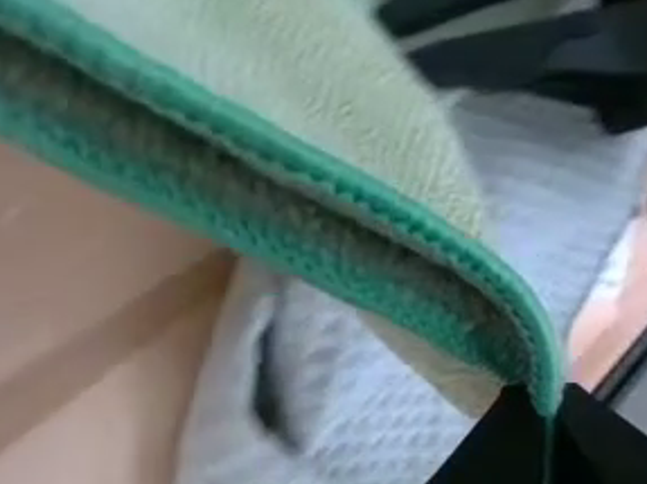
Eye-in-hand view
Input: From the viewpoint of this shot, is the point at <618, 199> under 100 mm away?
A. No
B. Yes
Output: A.
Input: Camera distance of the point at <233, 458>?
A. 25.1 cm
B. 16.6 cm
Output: B.
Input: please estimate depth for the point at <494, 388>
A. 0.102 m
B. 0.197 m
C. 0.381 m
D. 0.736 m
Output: A.
